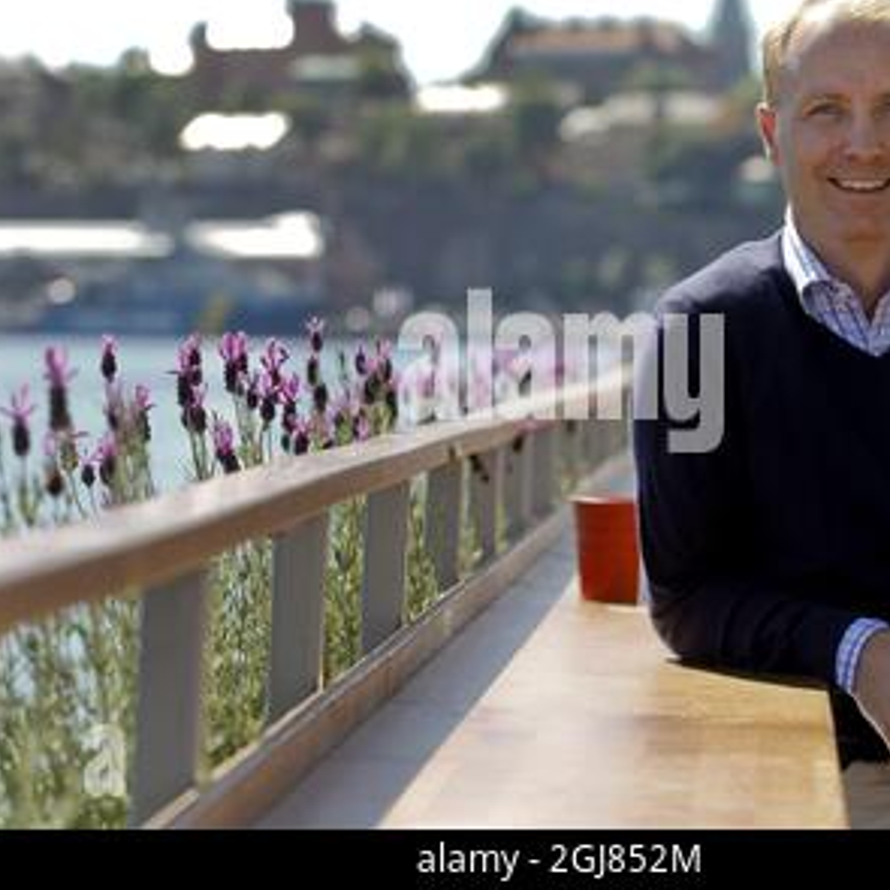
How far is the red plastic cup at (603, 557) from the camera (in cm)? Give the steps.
Endpoints: (602, 495), (610, 605)
True size ≈ 11.7 cm
Size in the image = √((610 − 602)² + (605 − 495)²) = 110 px
Focal length ≈ 2890 px
Depth = focal length × true size / size in the image = 2890 × 11.7 / 110 = 307.4 cm
